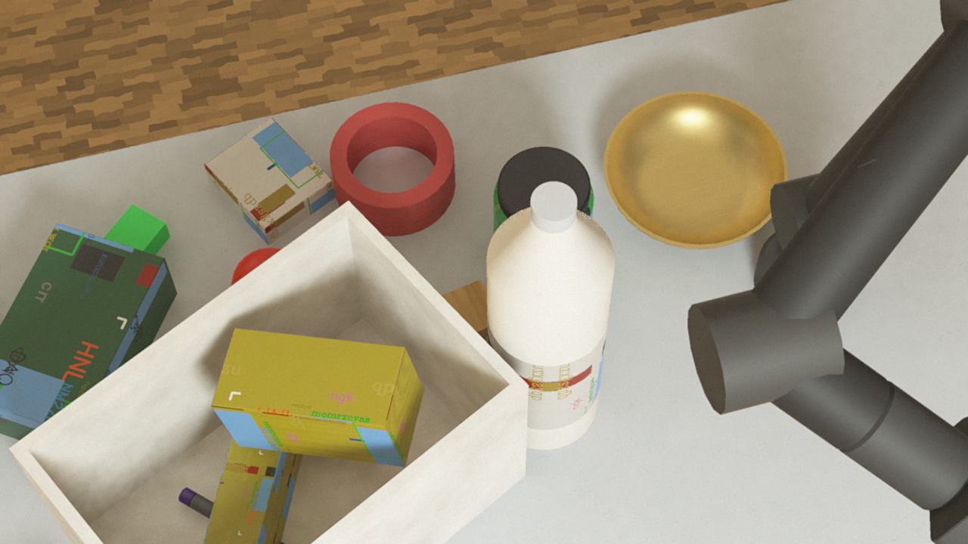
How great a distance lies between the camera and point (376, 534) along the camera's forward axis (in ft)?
3.954

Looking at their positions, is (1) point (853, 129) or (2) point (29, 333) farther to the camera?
(1) point (853, 129)

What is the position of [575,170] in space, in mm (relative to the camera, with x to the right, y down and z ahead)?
(72, -80, 1364)

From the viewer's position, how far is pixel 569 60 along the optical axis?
1.546m

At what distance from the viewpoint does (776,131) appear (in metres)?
1.508

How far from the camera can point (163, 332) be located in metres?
1.419

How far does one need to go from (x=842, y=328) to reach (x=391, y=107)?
0.419 metres

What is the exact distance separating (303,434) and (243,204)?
0.932 ft

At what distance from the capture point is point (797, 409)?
95.4cm

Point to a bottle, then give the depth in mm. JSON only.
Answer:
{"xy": [551, 310], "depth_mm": 1160}

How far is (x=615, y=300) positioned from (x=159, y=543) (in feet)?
1.363

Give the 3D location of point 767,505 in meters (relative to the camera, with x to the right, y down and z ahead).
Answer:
(0.220, 0.182, 1.344)

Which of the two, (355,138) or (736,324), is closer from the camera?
(736,324)

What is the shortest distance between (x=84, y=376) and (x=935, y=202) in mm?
721

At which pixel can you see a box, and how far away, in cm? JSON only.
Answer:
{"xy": [76, 323], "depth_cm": 135.4}

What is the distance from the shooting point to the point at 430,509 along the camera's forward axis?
1.250m

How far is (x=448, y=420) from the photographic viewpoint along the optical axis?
1.377 m

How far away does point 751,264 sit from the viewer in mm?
1445

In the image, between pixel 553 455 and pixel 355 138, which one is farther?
pixel 355 138
